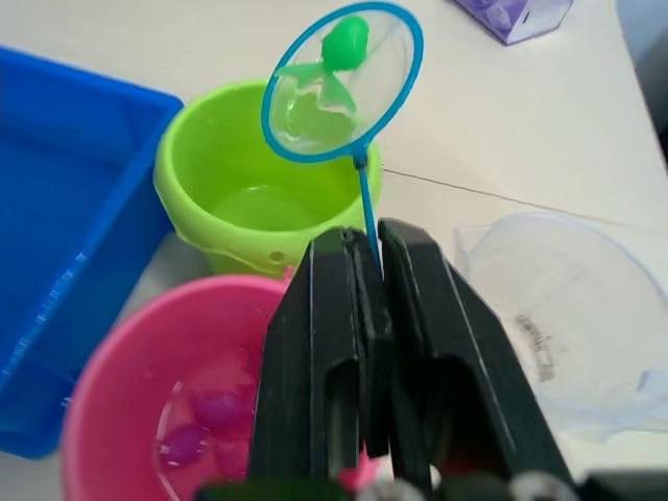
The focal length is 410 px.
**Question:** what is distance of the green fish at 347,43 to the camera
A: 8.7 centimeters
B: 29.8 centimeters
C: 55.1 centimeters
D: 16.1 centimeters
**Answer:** D: 16.1 centimeters

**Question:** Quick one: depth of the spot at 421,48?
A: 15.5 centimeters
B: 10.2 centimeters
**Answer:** A: 15.5 centimeters

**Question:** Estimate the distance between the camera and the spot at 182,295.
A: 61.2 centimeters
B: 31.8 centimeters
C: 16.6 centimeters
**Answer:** C: 16.6 centimeters

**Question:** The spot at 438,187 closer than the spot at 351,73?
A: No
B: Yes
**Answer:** A: No

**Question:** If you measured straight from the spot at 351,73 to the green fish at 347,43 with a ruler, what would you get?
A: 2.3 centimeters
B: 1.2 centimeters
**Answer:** B: 1.2 centimeters

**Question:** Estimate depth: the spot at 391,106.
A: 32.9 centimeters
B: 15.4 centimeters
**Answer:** B: 15.4 centimeters

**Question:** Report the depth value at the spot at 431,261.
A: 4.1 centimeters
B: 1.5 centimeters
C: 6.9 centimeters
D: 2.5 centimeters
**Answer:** C: 6.9 centimeters

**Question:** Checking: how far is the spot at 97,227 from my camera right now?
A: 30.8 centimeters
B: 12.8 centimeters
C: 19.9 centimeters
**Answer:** C: 19.9 centimeters

